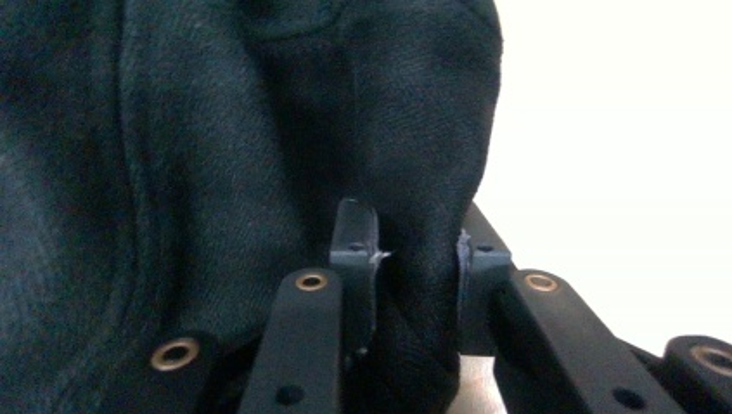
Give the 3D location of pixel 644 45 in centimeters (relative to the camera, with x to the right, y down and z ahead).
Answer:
(10.9, -6.3, 14.6)

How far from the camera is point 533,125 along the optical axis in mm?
141

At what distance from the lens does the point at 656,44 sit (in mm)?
146

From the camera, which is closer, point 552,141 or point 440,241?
point 440,241

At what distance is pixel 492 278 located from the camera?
0.077 m

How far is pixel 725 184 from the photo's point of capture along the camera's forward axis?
0.133m

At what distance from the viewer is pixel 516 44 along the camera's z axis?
14.9 cm

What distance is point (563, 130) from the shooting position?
0.140m

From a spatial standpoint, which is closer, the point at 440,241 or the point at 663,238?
the point at 440,241

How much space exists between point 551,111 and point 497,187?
37 millimetres

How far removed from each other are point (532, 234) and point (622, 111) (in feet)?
0.197

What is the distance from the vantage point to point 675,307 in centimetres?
12.6

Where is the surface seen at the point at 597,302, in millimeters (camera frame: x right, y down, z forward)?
(77, 32, 125)

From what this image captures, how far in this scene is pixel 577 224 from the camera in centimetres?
13.3

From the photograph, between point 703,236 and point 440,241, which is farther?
point 703,236

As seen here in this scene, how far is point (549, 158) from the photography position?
0.138m

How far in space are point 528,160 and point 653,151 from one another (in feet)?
0.150

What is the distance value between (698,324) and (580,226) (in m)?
0.048

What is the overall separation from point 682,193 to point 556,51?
7.0 cm

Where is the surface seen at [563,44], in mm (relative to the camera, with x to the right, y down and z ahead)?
(78, -64, 148)

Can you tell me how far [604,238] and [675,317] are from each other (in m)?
0.033
